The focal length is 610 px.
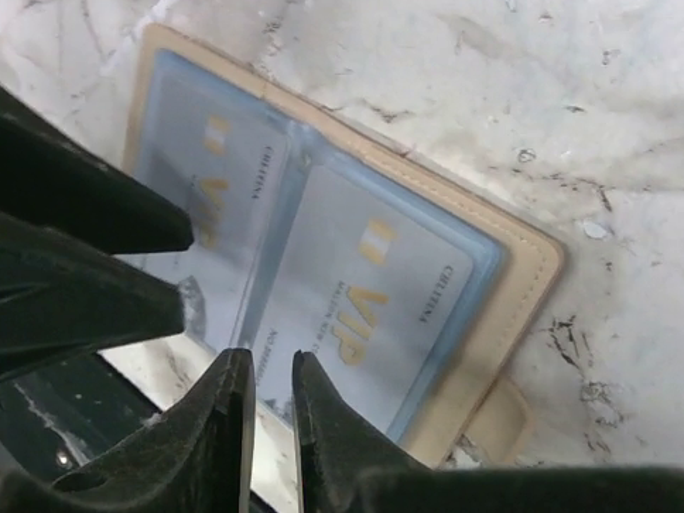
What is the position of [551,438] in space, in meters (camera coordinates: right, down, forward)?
(0.054, 0.048, 0.162)

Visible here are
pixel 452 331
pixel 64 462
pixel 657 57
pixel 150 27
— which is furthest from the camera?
pixel 64 462

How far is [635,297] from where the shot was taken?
144 millimetres

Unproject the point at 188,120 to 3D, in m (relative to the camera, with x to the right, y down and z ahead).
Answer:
(-0.054, -0.048, 0.215)

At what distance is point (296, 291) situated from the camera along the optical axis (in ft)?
0.66

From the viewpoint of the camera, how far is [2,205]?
0.560ft

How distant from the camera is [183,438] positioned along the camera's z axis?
0.09 metres

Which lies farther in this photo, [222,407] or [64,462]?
[64,462]

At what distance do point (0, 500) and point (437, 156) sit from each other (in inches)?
5.73

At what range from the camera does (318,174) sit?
18.4 cm

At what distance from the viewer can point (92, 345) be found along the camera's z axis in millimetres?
161

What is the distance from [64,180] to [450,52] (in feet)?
0.36

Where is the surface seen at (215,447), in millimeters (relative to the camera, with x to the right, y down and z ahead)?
(-19, 28, 88)

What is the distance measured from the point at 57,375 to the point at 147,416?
76 mm

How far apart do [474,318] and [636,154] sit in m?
0.06

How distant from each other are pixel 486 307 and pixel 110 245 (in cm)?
11.3

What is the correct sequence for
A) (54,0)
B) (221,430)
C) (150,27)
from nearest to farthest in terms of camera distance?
(221,430), (150,27), (54,0)

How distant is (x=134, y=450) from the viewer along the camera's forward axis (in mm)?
82

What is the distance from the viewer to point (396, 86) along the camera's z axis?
6.57 inches

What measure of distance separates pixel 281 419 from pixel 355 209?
0.285 ft

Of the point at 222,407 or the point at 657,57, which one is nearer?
the point at 222,407

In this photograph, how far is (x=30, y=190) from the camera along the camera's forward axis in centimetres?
16.9

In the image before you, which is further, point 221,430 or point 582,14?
point 582,14
